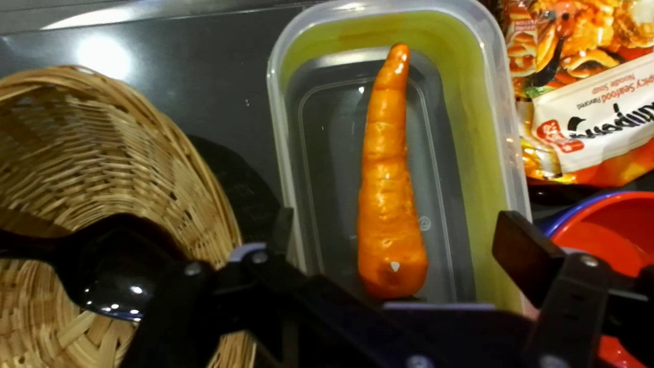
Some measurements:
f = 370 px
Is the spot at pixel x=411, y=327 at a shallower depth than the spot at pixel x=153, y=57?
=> Yes
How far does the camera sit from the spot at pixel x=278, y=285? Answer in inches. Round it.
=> 4
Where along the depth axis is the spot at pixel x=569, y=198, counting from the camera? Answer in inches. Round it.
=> 9
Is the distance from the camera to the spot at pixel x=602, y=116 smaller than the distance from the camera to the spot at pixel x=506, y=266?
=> No
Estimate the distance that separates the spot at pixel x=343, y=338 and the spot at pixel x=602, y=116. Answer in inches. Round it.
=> 9
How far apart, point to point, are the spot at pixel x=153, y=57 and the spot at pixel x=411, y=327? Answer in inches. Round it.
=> 9
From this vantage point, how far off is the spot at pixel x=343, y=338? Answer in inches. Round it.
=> 3
